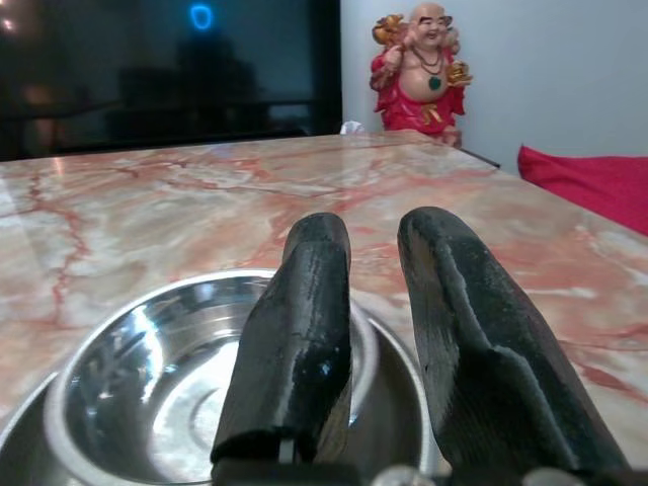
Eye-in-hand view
Relative to the camera, the bowl located at (x=153, y=366) sits at a depth of 23.0 centimetres.
Relative to the camera, the surface at (x=216, y=441) sits at a depth of 6.6 centimetres.
Relative to the camera, the surface at (x=590, y=174) sits at a depth of 85.6 centimetres.
Relative to the camera, the surface at (x=481, y=172) sits at a depth of 63.6 centimetres.
Relative to the camera, the surface at (x=381, y=200) sits at a depth of 53.1 centimetres.
Relative to the camera, the surface at (x=100, y=241) sits at a depth of 45.0 centimetres.
The camera is separated from the surface at (x=330, y=270) by 7.1 centimetres.
